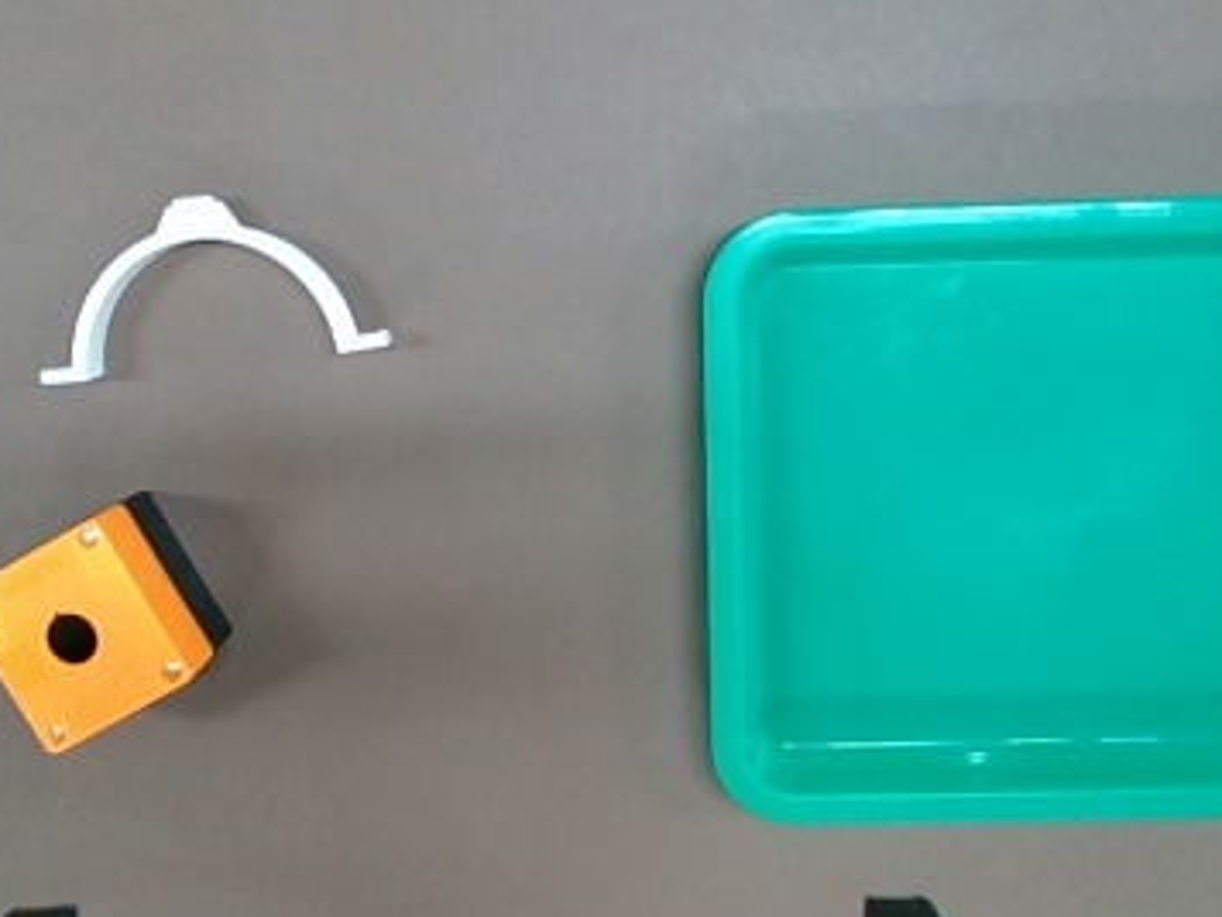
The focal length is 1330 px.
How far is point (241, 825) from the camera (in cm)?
62.2
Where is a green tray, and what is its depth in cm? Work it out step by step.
Position in the image: (1113, 503)
Edges: (1115, 202), (1129, 813)
Apparent span = √((1129 − 1115)² + (813 − 202)²) = 611 px
Physical span ≈ 26.4 cm
Distance = focal length × physical span / apparent span = 1330 × 26.4 / 611 = 57.5 cm
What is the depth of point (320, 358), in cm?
58.4
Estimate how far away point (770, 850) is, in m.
0.612
